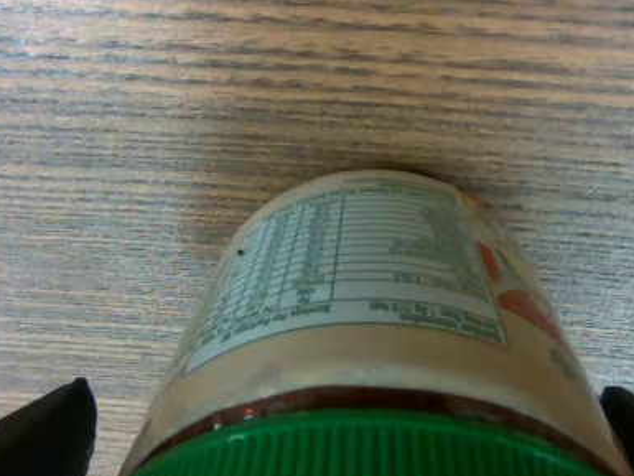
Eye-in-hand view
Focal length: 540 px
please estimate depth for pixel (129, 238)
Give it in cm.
about 11.7 centimetres
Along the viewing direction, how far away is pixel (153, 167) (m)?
about 0.109 metres
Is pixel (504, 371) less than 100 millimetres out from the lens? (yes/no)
yes
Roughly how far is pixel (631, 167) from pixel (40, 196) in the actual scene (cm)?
about 12.0 centimetres
